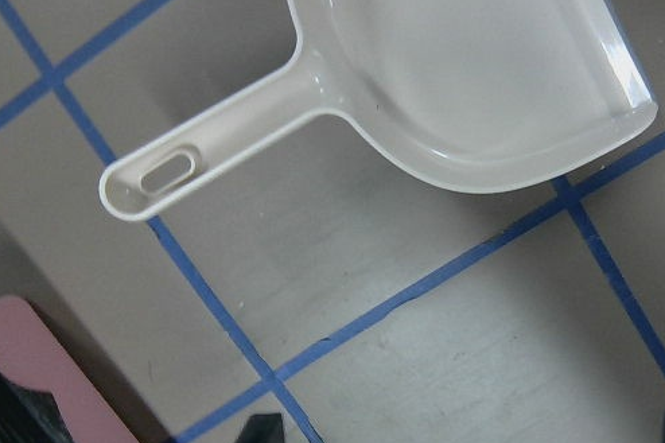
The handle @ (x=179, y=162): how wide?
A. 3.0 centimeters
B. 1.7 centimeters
A.
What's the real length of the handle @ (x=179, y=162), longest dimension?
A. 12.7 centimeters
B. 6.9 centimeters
A.
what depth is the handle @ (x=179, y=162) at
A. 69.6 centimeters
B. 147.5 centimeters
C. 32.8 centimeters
C.
